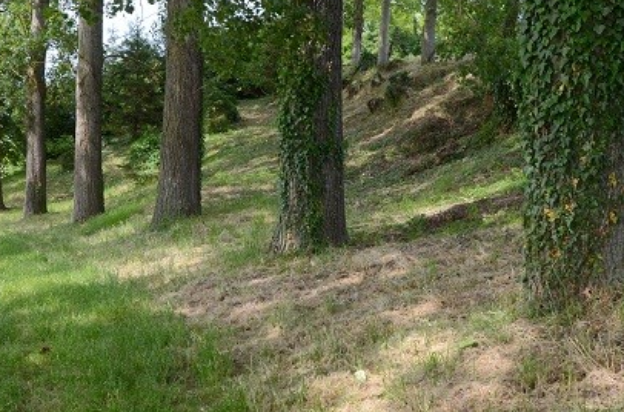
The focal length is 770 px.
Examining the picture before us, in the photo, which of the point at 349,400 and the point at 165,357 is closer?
the point at 349,400

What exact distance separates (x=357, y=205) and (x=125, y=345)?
7842 mm

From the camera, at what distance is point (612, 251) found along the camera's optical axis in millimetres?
5379

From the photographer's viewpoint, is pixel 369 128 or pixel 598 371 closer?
pixel 598 371

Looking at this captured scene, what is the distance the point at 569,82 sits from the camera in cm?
531

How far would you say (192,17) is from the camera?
366 inches

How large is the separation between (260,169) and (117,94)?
28.3 feet

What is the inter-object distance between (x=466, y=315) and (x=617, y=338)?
4.29 ft

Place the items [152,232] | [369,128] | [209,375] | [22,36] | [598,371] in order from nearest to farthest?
[598,371], [209,375], [152,232], [22,36], [369,128]

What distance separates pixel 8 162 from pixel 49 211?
18.4 m

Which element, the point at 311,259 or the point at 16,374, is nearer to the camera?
the point at 16,374

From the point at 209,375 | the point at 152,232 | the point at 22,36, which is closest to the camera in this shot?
the point at 209,375

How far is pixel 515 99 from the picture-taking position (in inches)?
574

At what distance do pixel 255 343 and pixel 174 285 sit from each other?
2.73m

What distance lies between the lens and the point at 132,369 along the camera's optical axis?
6010 mm

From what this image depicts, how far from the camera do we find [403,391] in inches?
197

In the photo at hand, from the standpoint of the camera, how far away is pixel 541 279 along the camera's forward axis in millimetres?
5563

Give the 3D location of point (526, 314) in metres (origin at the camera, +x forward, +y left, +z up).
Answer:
(5.61, -1.54, -0.77)

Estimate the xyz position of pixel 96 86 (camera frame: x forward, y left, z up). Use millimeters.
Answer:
(16346, 4581, 2540)

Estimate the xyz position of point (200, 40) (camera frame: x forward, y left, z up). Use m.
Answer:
(9.45, 1.38, 2.05)

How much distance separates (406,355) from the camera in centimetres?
554

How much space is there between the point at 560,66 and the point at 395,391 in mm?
2482

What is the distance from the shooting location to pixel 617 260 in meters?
5.38
